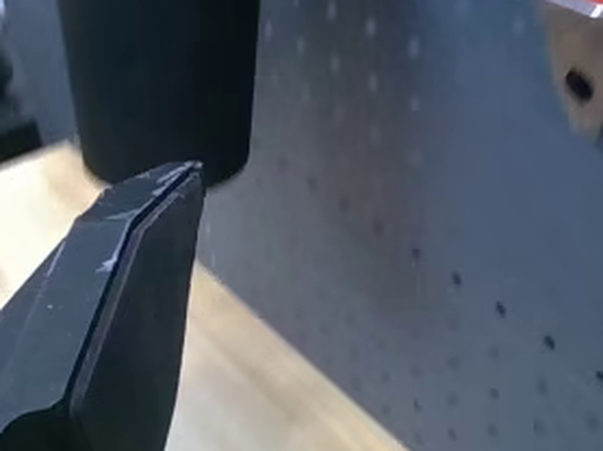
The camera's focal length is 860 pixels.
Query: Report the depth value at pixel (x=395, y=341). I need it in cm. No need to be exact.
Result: Depth: 42 cm.
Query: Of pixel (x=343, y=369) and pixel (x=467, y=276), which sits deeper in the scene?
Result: The more distant is pixel (x=343, y=369).
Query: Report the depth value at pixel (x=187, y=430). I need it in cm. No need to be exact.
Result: Depth: 49 cm.
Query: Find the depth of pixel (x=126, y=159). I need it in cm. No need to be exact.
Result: It's roughly 31 cm from the lens.
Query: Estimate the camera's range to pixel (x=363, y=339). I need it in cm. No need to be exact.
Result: Estimated at 45 cm.
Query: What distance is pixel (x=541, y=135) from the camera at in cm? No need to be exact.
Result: About 28 cm from the camera.
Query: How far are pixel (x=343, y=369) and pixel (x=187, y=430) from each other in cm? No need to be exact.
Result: Looks like 9 cm.
